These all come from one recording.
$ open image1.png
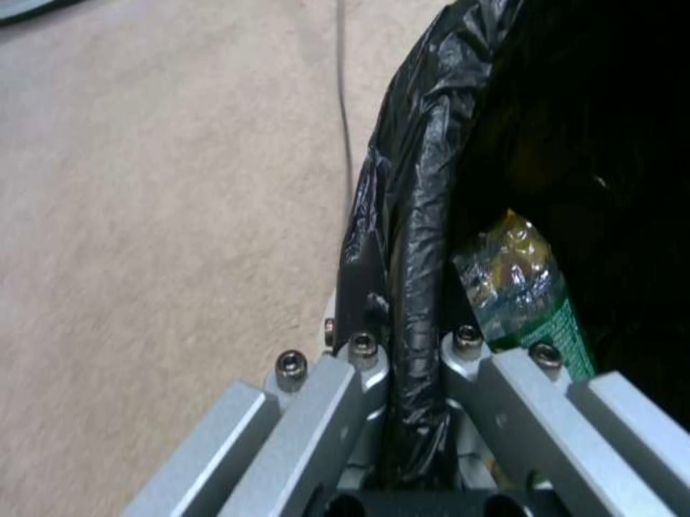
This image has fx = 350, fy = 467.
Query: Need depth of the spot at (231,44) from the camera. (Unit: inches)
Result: Roughly 31.1 in.
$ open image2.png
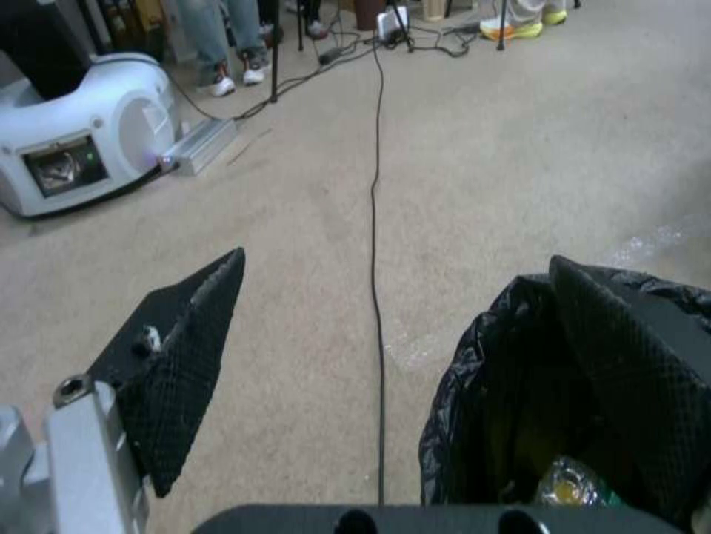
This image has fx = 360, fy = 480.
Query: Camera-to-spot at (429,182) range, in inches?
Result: Roughly 35.6 in.
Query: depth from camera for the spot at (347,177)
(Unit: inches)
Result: Roughly 38.3 in.
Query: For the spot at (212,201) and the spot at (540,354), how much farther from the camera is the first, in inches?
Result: Roughly 27.8 in.
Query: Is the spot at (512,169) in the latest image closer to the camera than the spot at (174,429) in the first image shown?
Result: No.
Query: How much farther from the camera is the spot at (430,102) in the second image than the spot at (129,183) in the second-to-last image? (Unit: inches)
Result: 22.8 in.
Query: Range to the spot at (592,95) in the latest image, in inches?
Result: Roughly 43.4 in.
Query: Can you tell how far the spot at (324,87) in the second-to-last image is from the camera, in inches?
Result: Roughly 27.1 in.
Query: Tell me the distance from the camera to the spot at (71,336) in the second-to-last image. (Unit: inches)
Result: Roughly 20.7 in.
